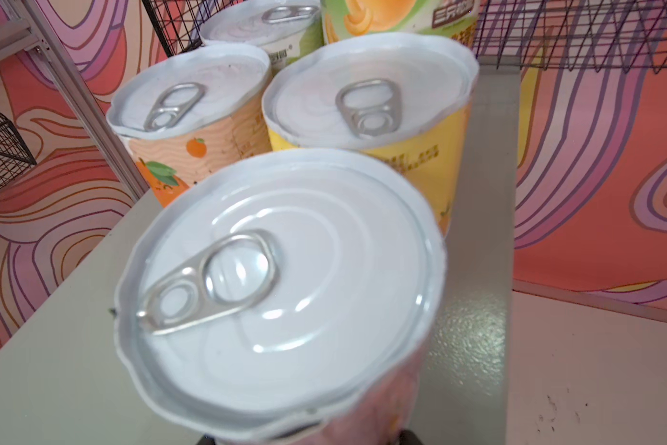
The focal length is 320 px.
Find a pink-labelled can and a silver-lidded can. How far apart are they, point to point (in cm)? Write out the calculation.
Pink-labelled can: at (283, 280), depth ≈ 7.1 cm
Silver-lidded can: at (274, 21), depth ≈ 17.8 cm
Offset across the image ≈ 13.0 cm
Depth offset = 17.8 − 7.1 = 10.7 cm
Total distance = √(offset across the image² + depth offset²) = √(13.0² + 10.7²) = 16.8 cm
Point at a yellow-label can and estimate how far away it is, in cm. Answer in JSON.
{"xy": [379, 93], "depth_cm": 11.2}
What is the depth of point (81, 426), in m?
0.124
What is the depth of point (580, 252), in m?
0.465
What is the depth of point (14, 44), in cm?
52.1
